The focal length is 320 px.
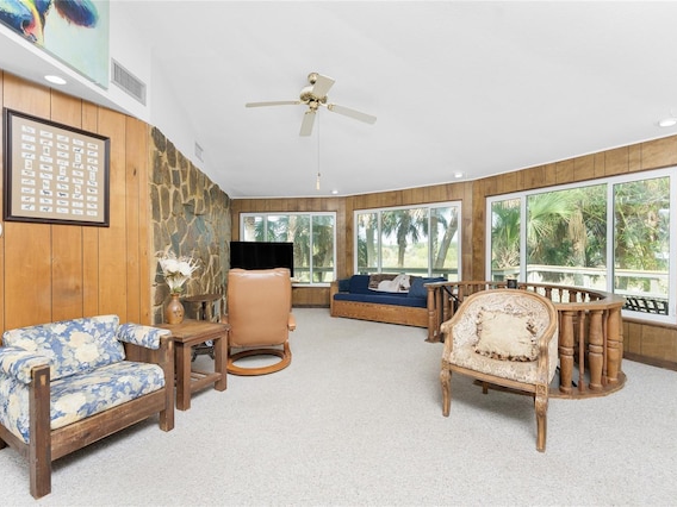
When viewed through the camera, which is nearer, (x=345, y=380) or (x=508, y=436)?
(x=508, y=436)

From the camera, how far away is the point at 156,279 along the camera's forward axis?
2965 millimetres

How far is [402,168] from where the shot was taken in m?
5.29

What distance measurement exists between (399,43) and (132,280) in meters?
3.04

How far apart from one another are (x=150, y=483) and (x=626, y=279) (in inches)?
196

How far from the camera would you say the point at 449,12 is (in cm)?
236

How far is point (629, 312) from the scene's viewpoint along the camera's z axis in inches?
147

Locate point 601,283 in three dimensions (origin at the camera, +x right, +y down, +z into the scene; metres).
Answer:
(3.31, 0.38, 4.04)

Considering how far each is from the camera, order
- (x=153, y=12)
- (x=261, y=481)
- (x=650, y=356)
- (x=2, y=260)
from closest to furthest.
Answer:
(x=261, y=481), (x=2, y=260), (x=153, y=12), (x=650, y=356)

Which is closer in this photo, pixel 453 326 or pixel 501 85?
pixel 453 326

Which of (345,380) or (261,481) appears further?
(345,380)

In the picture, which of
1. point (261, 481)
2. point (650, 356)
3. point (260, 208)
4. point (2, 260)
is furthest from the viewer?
point (260, 208)

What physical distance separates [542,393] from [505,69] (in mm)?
2650

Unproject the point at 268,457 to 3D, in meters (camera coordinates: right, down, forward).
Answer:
(-0.41, 1.21, 1.89)

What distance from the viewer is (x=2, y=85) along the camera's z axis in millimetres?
2000

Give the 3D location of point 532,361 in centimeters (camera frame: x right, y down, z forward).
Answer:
(137, 76, 227)

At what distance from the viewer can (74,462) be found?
1835mm

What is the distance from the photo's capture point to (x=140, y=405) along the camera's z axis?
2016 mm

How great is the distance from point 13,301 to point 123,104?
162 centimetres

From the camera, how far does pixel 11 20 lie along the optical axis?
1.71m

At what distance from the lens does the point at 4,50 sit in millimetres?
1808

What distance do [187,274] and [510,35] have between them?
3299mm

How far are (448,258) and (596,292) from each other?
2676 millimetres
